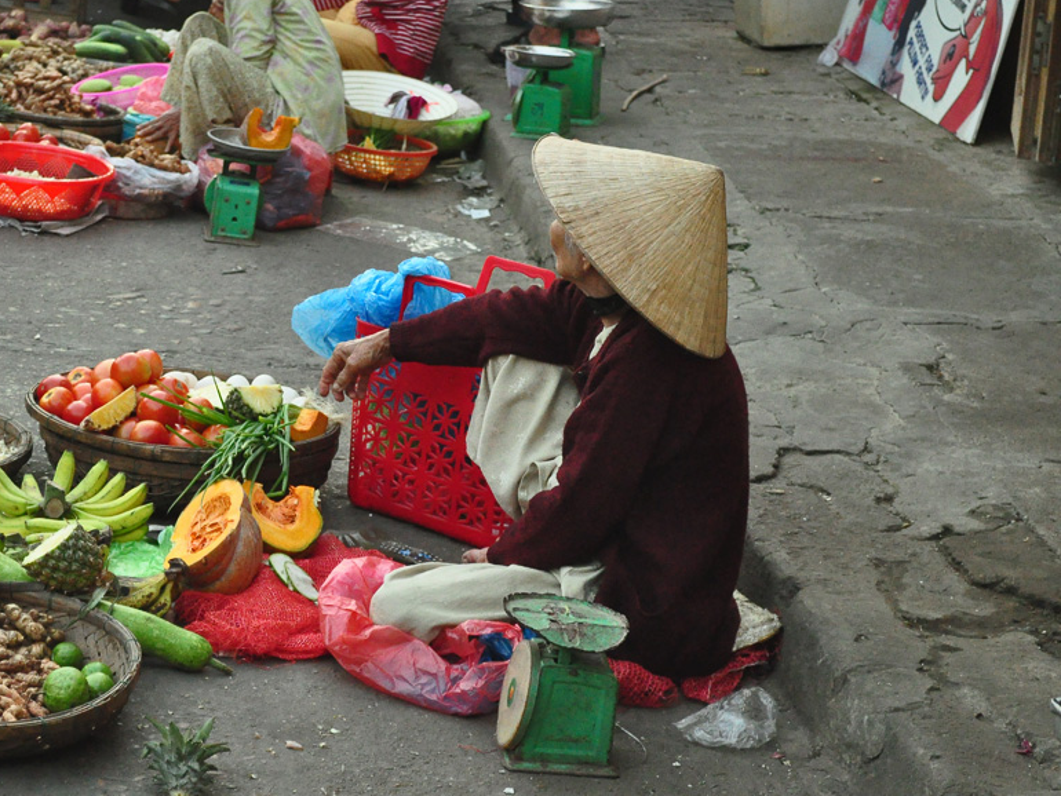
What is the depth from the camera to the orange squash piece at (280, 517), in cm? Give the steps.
Opposite edges: (254, 517), (322, 517)
Physical size parallel to the image plane ~ 17.3 cm
Size in pixels = 322 - 254 = 68 px
Focal length ~ 1430 px
Distance from the camera = focal length * physical size / size in pixels = 1430 * 17.3 / 68 = 363.8 cm
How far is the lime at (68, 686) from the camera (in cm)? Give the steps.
Opposite edges: (42, 689), (88, 689)
Physical size parallel to the image plane ~ 8.9 cm
Size in pixels = 88 - 42 = 46 px
Distance from the camera = focal length * physical size / size in pixels = 1430 * 8.9 / 46 = 276.7 cm
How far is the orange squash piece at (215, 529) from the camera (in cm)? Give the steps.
Opposite edges: (221, 479), (221, 594)
Physical size parallel to the image plane ~ 27.2 cm
Size in pixels = 594 - 479 = 115 px
Distance from the camera = focal length * physical size / size in pixels = 1430 * 27.2 / 115 = 338.2 cm
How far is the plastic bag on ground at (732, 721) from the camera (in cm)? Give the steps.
Opposite edges: (688, 741), (773, 699)
Physical size parallel to the image plane ~ 20.2 cm
Size in pixels = sqrt((773 - 688)**2 + (741 - 699)**2) = 95 px
Distance from the camera = focal length * physical size / size in pixels = 1430 * 20.2 / 95 = 304.1 cm
